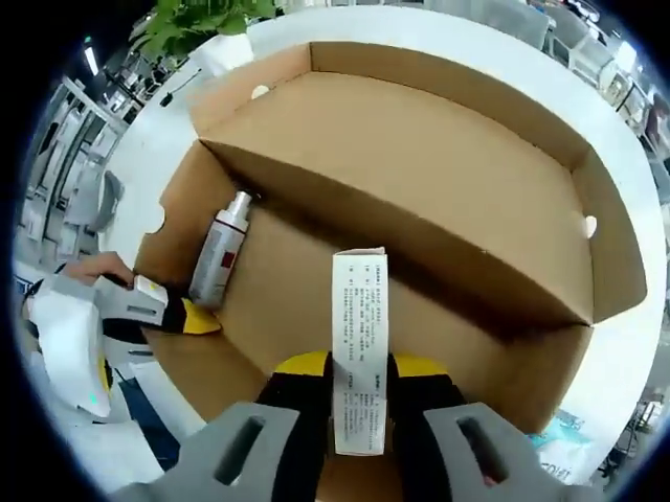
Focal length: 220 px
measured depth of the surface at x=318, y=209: 15.2 cm.
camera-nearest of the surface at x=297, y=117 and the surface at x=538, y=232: The surface at x=538, y=232.
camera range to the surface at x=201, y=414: 8.1 cm.
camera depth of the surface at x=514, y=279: 8.4 cm.
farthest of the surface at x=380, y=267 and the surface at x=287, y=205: The surface at x=287, y=205.
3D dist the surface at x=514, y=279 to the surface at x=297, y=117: 15.9 cm.
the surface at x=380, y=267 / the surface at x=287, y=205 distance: 12.0 cm.
